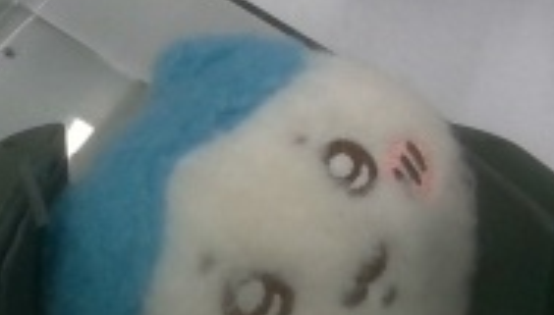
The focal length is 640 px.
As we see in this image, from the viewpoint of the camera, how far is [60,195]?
0.256 ft

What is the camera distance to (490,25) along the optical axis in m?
0.20

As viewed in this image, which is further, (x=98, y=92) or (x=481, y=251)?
(x=98, y=92)

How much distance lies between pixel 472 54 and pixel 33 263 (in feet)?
0.51

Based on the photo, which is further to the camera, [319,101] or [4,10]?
[4,10]

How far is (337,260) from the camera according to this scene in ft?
0.21

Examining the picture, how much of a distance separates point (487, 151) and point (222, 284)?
0.128ft

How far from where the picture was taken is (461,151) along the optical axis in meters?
0.08

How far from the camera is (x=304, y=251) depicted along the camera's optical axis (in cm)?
6.5

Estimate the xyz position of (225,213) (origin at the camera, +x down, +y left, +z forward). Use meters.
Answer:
(0.006, 0.005, 0.065)

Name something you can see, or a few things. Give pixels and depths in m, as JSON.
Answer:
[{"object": "small white plush toy", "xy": [266, 263], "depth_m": 0.064}]

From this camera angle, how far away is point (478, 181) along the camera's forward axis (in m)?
0.08

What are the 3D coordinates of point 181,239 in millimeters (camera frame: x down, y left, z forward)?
(8, 10, 64)

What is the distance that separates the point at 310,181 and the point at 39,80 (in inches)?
3.96

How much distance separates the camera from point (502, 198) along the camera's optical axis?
0.245 ft

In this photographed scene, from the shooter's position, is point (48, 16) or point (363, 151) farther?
point (48, 16)

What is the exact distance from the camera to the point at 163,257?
0.06m

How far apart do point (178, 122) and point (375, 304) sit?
2.8 cm
